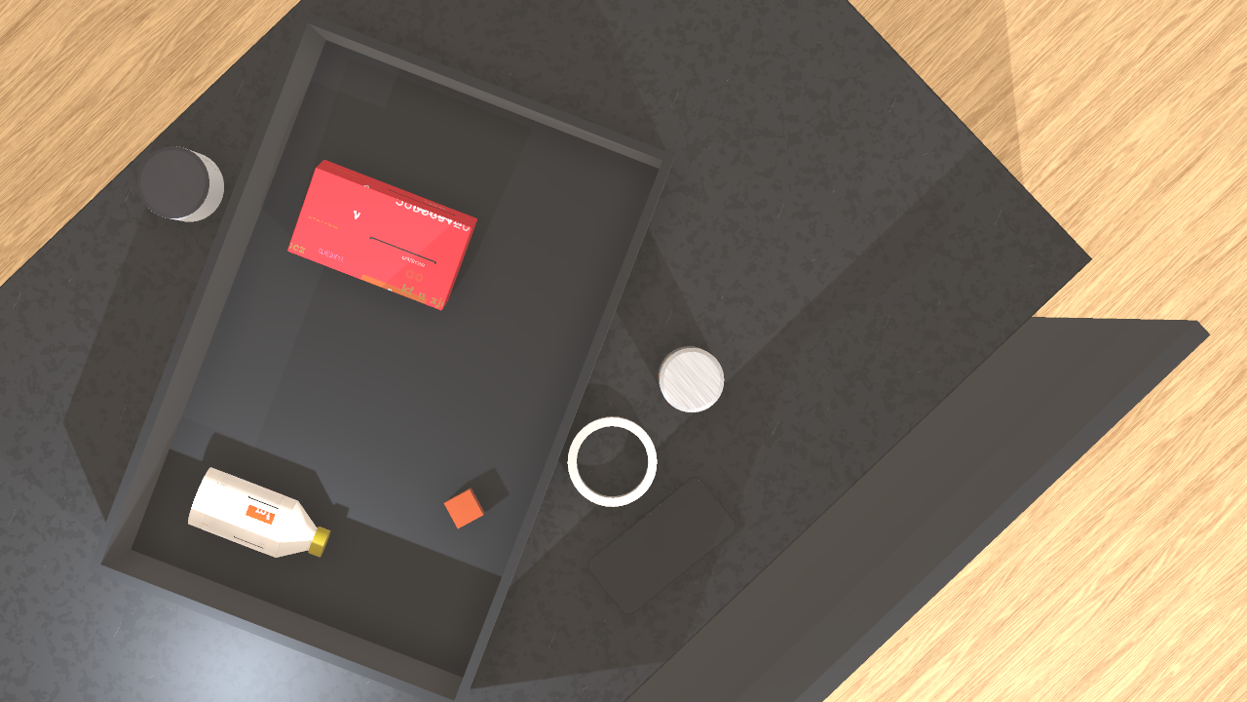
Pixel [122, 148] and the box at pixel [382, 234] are 3.7 feet apart.
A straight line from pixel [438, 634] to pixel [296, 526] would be 0.6 feet long.
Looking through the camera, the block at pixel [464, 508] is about 9.3 feet away.
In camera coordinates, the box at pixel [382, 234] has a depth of 9.2 feet.
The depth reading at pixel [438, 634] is 9.4 feet.
